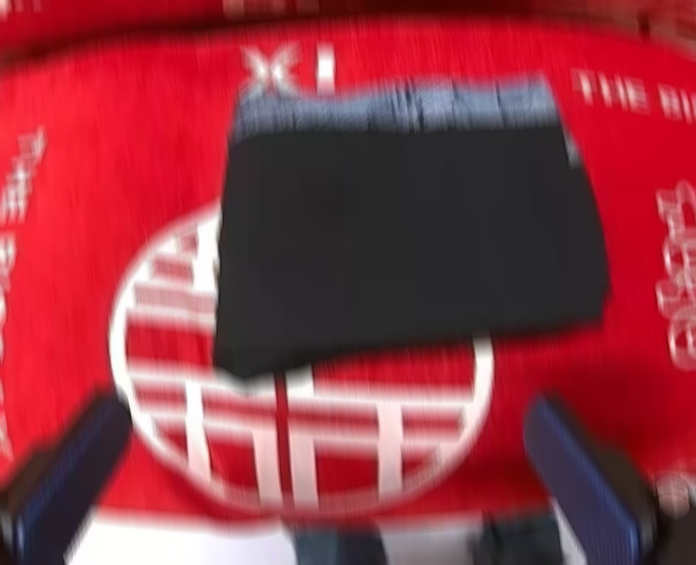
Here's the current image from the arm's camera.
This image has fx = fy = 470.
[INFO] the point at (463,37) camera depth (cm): 44.8
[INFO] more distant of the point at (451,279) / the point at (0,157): point at (0,157)
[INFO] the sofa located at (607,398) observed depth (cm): 35.4
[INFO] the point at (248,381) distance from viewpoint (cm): 32.3
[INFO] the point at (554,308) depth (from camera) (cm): 29.9
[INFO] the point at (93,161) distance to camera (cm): 41.4
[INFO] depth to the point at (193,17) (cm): 42.3
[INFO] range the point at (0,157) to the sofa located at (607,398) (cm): 65.8
